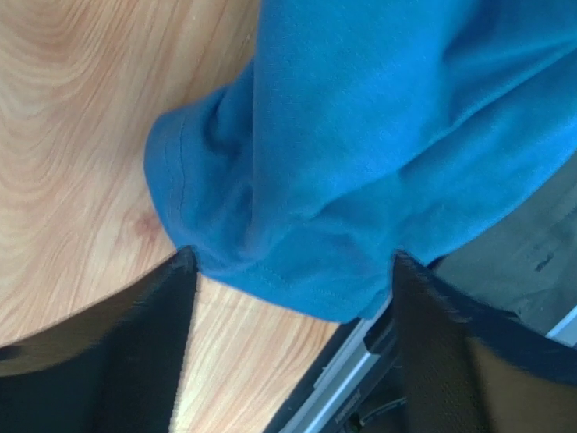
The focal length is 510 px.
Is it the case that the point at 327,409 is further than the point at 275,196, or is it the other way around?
the point at 327,409

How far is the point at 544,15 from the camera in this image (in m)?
0.154

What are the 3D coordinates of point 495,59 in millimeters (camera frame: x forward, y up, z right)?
(163, 51, 68)

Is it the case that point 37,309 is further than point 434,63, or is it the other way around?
point 37,309

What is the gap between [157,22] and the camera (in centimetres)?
15.3

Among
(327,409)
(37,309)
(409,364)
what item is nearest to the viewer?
(409,364)

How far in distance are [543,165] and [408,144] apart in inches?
2.28

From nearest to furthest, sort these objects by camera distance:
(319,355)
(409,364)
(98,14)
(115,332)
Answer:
(115,332) → (409,364) → (98,14) → (319,355)

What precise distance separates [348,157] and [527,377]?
11.1cm

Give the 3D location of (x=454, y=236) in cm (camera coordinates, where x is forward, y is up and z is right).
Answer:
(21.6, -0.9, 7.1)

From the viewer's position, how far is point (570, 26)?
15.4 centimetres

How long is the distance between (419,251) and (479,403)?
0.486ft

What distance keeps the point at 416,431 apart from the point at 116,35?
0.137 m

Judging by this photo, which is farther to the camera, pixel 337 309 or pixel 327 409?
pixel 327 409

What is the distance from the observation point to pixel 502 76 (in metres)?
0.166

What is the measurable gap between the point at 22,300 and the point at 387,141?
164 mm

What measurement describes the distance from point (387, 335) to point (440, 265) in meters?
0.058

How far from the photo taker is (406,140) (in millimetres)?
172

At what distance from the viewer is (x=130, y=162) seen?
0.184 meters

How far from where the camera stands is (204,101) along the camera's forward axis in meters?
0.170

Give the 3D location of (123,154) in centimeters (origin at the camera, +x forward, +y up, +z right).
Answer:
(18.1, 2.2, -5.9)

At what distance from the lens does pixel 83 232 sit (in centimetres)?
19.9

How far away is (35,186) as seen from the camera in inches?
7.11
